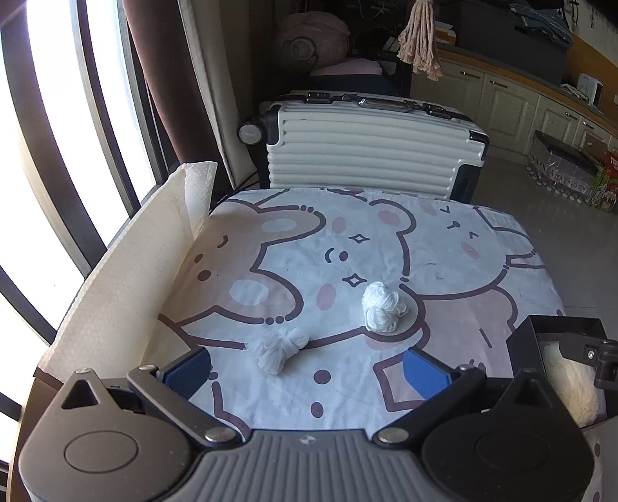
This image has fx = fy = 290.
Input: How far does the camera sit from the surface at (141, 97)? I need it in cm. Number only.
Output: 45.1
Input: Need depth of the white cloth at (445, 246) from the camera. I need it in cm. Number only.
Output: 50.3
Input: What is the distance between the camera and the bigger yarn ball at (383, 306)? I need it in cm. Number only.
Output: 35.7
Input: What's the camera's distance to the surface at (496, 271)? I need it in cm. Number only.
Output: 45.5
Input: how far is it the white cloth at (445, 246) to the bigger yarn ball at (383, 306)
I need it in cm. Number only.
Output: 23.3
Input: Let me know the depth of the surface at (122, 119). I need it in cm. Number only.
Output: 44.2
